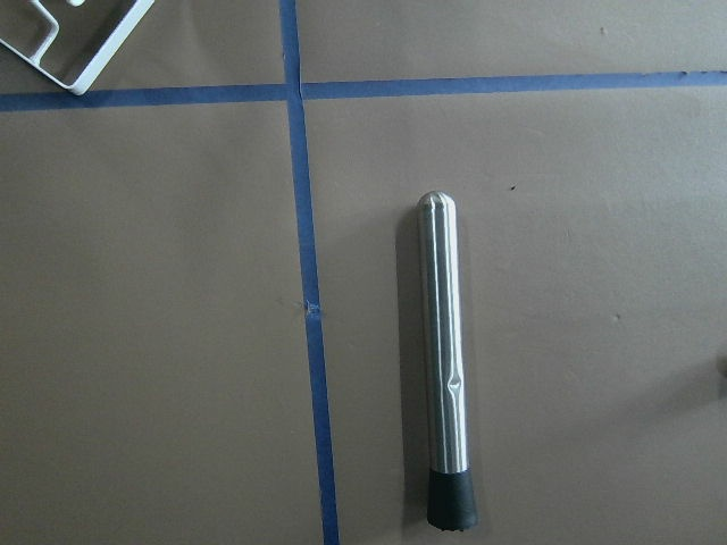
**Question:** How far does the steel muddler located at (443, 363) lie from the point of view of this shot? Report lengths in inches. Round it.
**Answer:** 13 inches

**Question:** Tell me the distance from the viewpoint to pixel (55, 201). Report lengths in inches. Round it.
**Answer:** 12 inches

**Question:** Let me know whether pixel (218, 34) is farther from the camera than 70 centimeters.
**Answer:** No

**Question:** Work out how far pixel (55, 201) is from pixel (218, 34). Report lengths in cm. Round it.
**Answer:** 14 centimeters

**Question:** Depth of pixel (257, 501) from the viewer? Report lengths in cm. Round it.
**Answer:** 33 centimeters

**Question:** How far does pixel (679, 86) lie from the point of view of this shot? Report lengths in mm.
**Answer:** 360 millimeters

